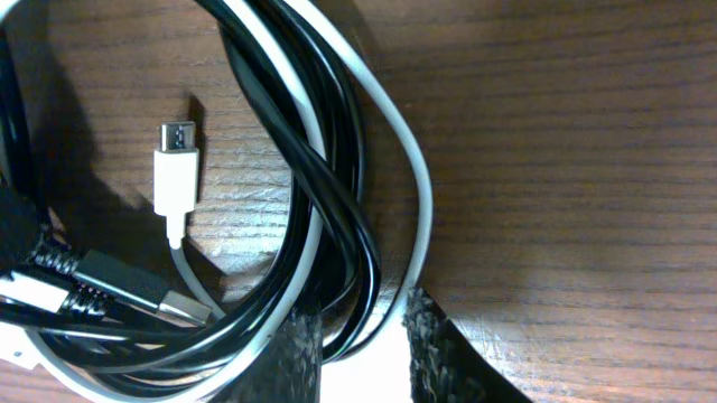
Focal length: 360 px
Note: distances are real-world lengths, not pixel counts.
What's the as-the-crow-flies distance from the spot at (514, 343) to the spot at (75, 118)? ~5.2 inches
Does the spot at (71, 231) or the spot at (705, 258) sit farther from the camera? The spot at (71, 231)
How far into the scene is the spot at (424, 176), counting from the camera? ~3.3 inches
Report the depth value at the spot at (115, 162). ~3.9 inches
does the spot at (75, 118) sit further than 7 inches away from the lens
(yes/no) No
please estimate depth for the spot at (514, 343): ~3.7 inches
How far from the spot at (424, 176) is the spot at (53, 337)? ~4.2 inches
